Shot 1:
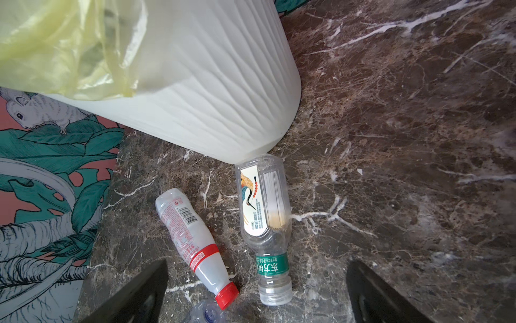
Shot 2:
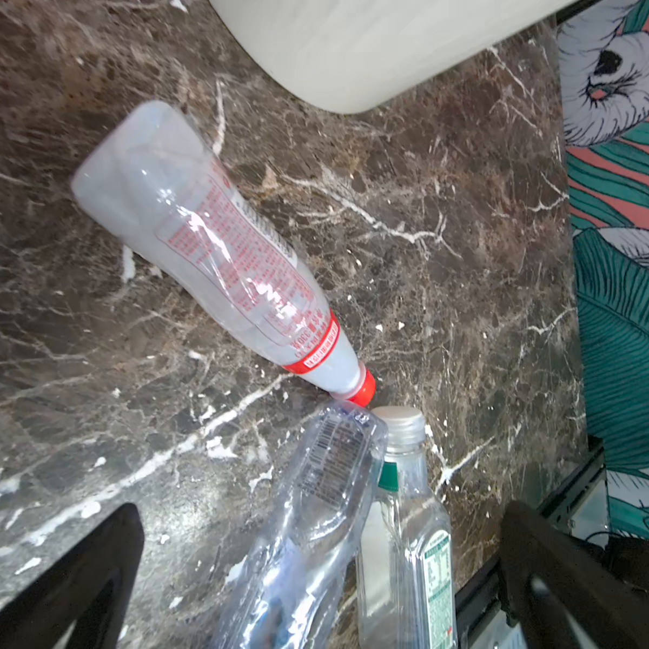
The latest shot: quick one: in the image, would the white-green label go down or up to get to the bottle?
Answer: up
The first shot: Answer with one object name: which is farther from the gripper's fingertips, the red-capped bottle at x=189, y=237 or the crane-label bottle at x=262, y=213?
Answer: the red-capped bottle
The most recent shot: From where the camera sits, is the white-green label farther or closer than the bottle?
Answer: farther
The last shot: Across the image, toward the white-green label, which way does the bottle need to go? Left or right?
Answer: right
